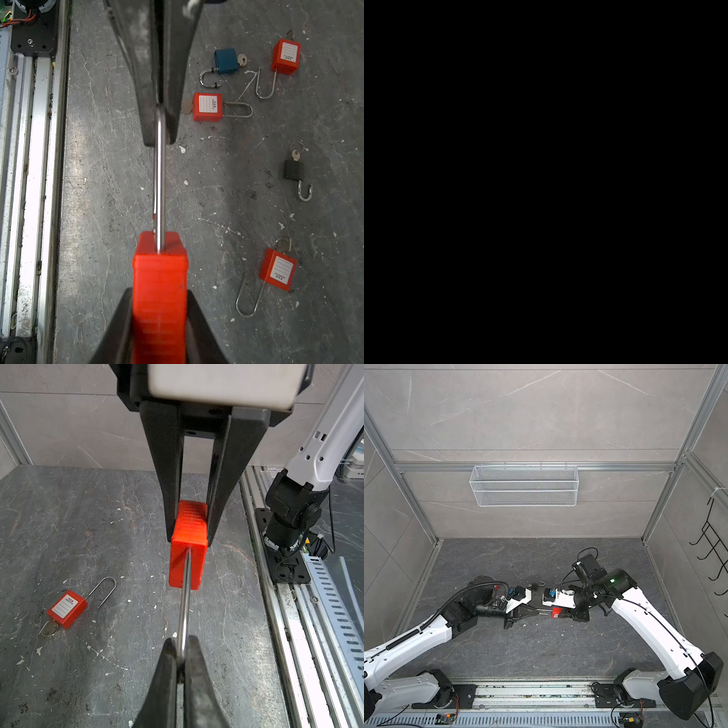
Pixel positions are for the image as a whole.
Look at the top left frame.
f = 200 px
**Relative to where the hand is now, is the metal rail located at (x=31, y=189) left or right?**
left

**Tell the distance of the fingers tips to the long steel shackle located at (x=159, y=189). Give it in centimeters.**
~4.9 cm

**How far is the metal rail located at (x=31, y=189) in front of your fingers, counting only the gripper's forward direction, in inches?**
~8.7 in

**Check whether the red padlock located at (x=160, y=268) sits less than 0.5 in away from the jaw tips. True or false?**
false

